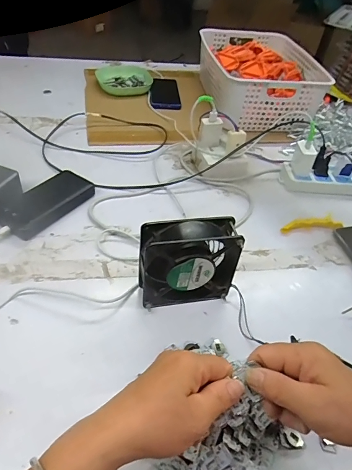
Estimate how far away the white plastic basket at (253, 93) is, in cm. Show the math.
Opposite edges: (200, 79), (334, 79)
Real size ≈ 34.2 cm
Apparent size = 334 - 200 = 134 px
Focal length ≈ 350 px
Depth = focal length * real size / apparent size = 350 * 34.2 / 134 = 89.3 cm
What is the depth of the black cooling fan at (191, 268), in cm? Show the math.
Opposite edges: (138, 260), (239, 260)
Real size ≈ 13.0 cm
Apparent size = 239 - 138 = 101 px
Depth = focal length * real size / apparent size = 350 * 13.0 / 101 = 45.0 cm
